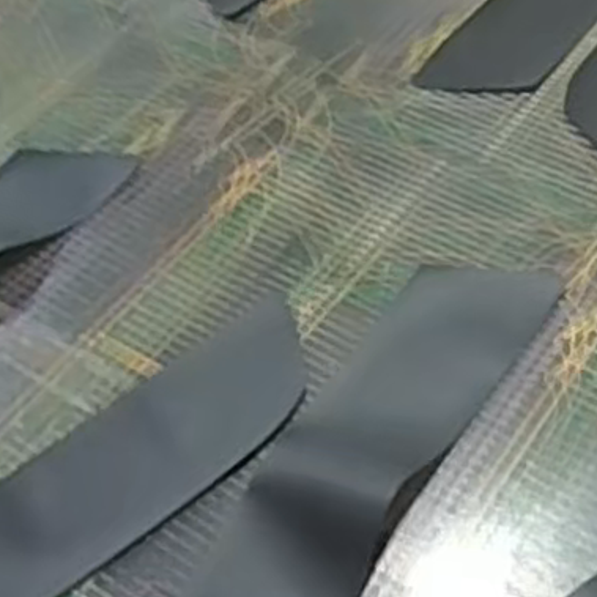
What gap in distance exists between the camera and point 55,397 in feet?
2.917

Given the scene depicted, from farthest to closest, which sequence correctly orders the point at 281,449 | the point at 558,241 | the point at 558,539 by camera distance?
the point at 558,241 > the point at 281,449 > the point at 558,539

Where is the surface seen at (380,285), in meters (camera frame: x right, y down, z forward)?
(0.069, -0.011, 0.911)

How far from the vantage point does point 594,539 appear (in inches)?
29.03

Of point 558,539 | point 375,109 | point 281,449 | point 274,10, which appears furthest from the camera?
point 274,10

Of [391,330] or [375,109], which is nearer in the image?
[391,330]

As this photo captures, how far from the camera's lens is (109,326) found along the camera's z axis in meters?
0.932

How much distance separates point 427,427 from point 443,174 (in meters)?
0.277

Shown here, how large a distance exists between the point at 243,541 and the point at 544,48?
601 millimetres

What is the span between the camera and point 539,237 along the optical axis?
3.032 ft

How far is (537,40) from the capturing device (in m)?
1.096

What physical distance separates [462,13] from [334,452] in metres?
0.562

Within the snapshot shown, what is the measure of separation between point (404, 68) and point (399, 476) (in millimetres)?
483

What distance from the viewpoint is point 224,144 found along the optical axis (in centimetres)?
105.7

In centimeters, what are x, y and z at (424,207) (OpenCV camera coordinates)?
(11.3, -8.2, 96.6)

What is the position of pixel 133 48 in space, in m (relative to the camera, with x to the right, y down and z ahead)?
(-0.171, -0.263, 1.175)

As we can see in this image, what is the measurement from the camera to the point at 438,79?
1.085 meters

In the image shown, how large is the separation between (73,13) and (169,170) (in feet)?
0.985

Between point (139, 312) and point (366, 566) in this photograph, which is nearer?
point (366, 566)

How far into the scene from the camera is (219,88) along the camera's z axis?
3.634 feet

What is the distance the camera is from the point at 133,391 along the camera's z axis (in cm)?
88.4

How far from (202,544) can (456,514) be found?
183mm

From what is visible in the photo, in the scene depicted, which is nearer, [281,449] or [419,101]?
[281,449]
